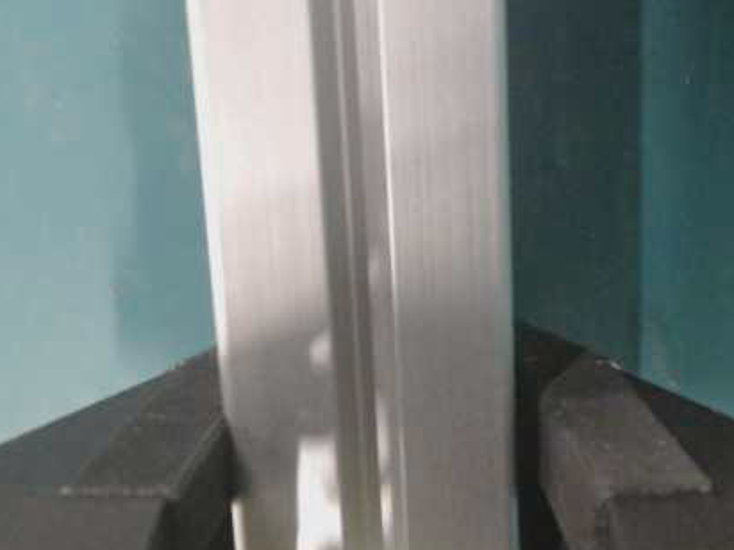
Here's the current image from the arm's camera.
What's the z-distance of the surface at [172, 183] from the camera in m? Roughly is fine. Approx. 0.16 meters.
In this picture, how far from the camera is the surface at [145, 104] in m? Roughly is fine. Approx. 0.16 meters.
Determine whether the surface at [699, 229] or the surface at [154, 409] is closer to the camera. The surface at [154, 409].
